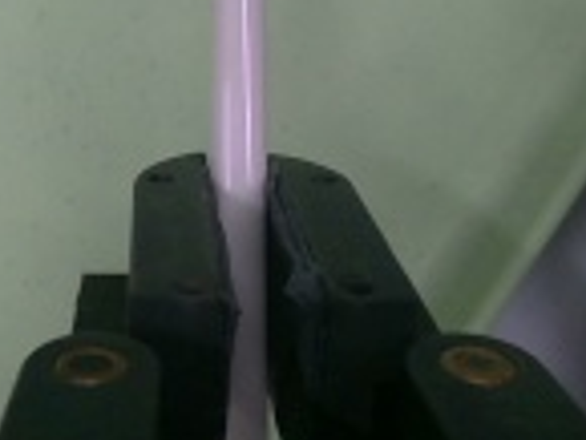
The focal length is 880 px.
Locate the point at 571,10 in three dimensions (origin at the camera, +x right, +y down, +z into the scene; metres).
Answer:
(0.043, -0.033, 0.145)

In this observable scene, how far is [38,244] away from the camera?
134 mm

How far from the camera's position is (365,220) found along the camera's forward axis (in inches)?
3.46

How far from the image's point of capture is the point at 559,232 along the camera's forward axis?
0.472ft

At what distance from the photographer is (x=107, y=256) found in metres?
0.135

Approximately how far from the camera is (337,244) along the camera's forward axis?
0.271 feet

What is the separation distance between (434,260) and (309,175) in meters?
0.051

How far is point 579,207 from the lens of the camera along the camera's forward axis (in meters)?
0.144

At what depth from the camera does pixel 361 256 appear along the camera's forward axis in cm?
8.2

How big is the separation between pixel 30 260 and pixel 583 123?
0.087 m

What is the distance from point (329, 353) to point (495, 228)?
7.2 centimetres

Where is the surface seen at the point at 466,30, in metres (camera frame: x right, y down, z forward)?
(0.027, -0.030, 0.143)

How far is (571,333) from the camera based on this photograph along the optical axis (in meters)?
0.145

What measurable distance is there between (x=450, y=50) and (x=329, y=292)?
0.255 ft

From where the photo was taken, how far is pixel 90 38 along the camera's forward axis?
13.6 cm

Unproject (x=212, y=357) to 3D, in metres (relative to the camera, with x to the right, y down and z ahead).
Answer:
(-0.007, 0.012, 0.075)
